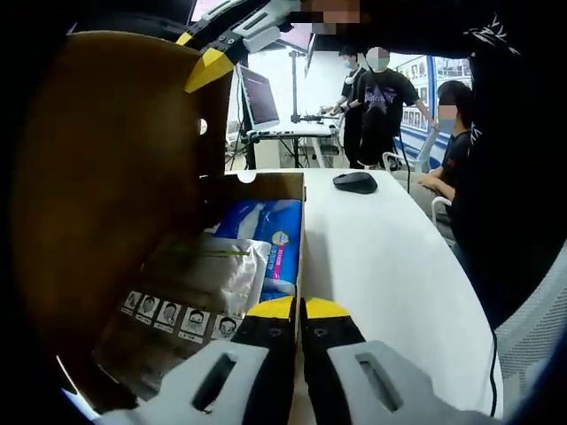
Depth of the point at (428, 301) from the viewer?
~14.9 centimeters
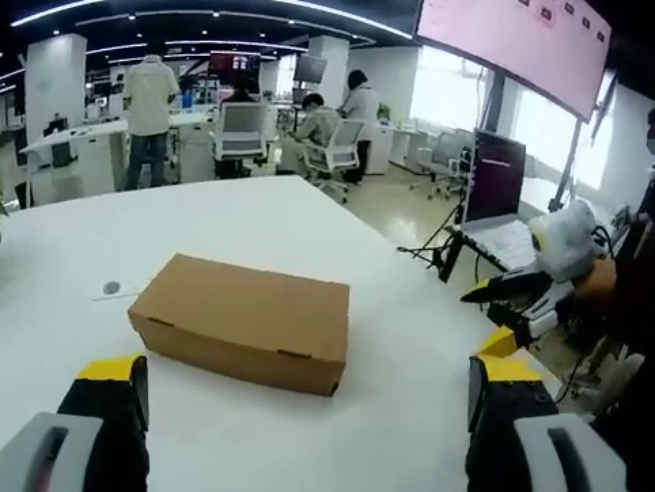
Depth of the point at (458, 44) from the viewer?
~46.9 centimeters
